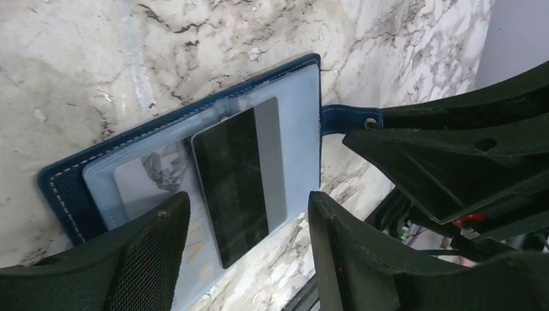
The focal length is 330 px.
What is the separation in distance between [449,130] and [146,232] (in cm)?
16.0

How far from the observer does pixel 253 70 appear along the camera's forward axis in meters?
0.17

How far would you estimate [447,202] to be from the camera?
20.1 cm

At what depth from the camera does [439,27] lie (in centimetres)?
36.4

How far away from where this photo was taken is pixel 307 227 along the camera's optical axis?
10.58 inches

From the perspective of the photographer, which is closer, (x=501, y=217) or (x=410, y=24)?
(x=501, y=217)

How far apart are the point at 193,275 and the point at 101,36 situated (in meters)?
0.12

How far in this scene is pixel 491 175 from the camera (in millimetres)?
177

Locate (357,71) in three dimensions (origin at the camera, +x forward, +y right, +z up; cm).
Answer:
(25.3, 6.2, 6.4)

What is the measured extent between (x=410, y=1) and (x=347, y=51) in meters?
0.10

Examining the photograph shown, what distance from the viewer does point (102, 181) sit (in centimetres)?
11.8

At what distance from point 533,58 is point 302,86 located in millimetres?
560

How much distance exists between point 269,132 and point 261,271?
0.367 ft

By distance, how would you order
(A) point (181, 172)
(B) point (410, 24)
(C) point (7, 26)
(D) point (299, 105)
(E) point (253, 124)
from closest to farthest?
(C) point (7, 26)
(A) point (181, 172)
(E) point (253, 124)
(D) point (299, 105)
(B) point (410, 24)

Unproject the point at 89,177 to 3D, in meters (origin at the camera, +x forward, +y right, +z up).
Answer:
(0.115, -0.066, -0.008)

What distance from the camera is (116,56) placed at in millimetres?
116

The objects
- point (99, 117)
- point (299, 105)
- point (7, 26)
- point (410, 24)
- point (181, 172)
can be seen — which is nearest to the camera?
point (7, 26)

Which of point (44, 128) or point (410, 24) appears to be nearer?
point (44, 128)

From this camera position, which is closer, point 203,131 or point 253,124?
point 203,131

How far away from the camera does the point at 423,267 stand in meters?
0.07

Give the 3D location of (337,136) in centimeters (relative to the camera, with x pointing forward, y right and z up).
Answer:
(26.0, 4.9, 1.5)

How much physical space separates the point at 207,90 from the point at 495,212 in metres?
0.17

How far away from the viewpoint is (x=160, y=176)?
136 millimetres
